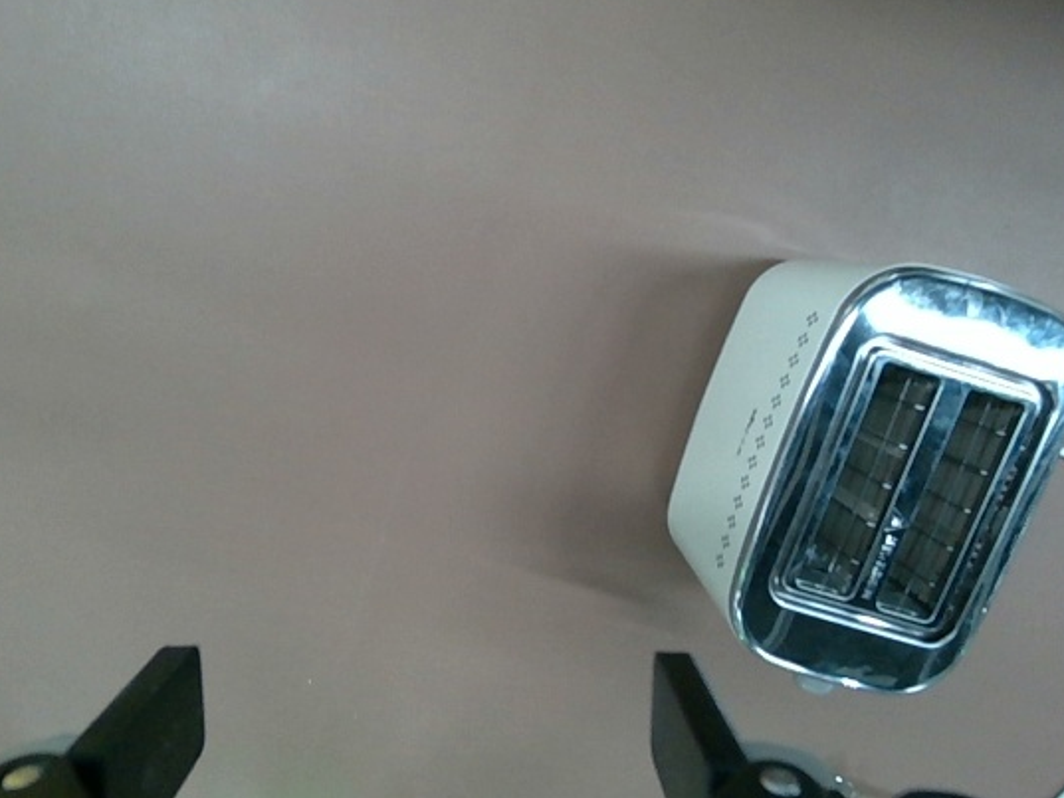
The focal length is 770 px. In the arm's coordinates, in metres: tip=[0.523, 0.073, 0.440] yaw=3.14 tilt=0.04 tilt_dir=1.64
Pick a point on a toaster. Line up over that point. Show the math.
Toaster: at (886, 414)
Spot straight below the gripper: (463, 376)
Error right in the picture ≈ 0.257 m
Error up in the picture ≈ -0.007 m
Picture right, in the arm's axes = (cos(yaw), sin(yaw)) = (cos(3.14), sin(3.14)) = (-1.000, 0.002)
Picture up, in the arm's axes = (-sin(yaw), cos(yaw)) = (-0.002, -1.000)
Move = error right · picture right + error up · picture up = 0.257 · (-1.000, 0.002) + (-0.007) · (-0.002, -1.000) = (-0.257, 0.008) m
Target = tip + move = (0.523, 0.073) + (-0.257, 0.008) = (0.266, 0.081) m
Distance to move = √((-0.257)² + 0.008²) = 0.257 m
Already lined up (within 0.02 m)? 0.257 ≥ 0.02, so no
